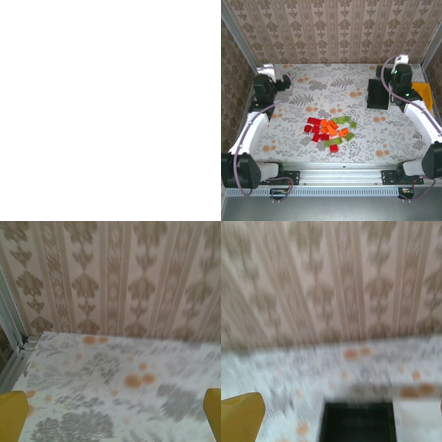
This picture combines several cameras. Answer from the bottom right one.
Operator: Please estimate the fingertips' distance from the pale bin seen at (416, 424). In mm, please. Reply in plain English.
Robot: From the fingertips, the distance to the pale bin seen at (416, 424) comes to 320 millimeters.
